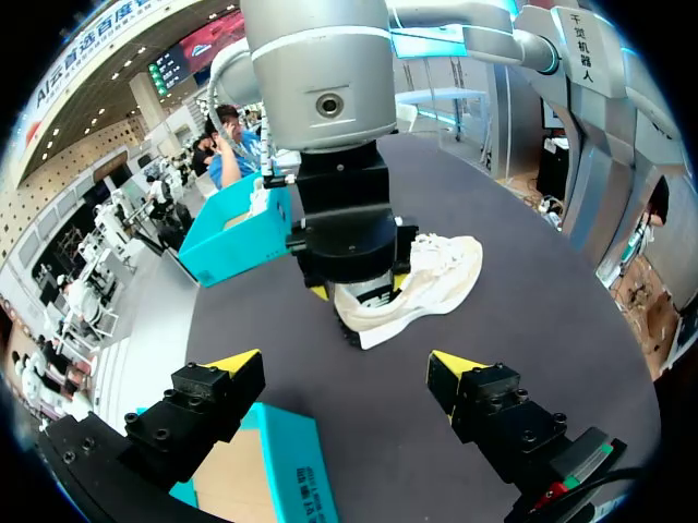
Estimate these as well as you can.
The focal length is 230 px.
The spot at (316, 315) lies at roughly 43.8cm from the camera.
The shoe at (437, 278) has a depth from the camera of 33.0cm.
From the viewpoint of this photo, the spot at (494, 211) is 48.9cm away.
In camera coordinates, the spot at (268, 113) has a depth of 12.1cm.
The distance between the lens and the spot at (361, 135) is 12.5cm.
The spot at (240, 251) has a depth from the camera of 54.6cm.
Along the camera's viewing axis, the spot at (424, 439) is 24.1cm out.
